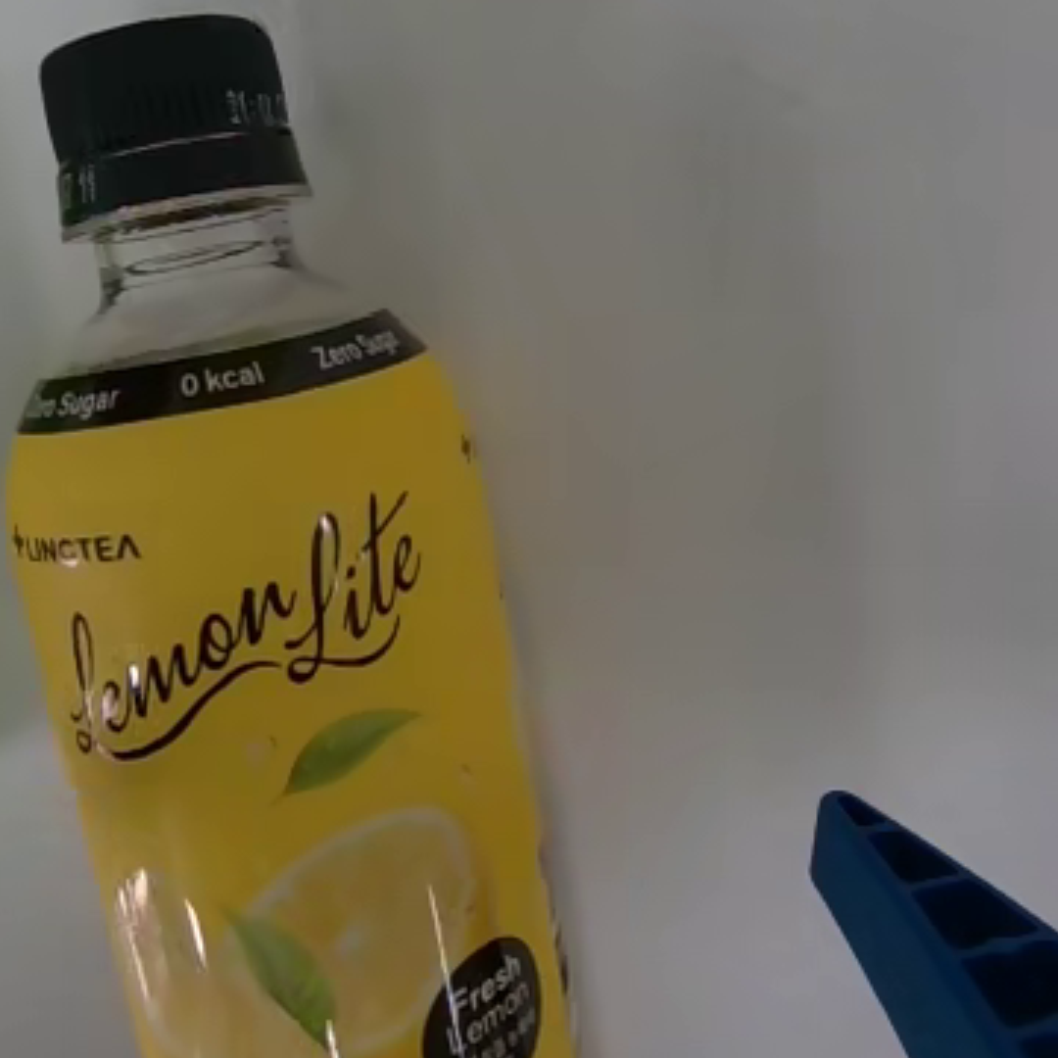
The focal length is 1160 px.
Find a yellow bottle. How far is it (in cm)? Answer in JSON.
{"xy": [260, 577], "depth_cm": 12.9}
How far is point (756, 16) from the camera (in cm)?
15.8
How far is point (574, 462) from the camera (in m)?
0.179
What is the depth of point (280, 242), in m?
0.148
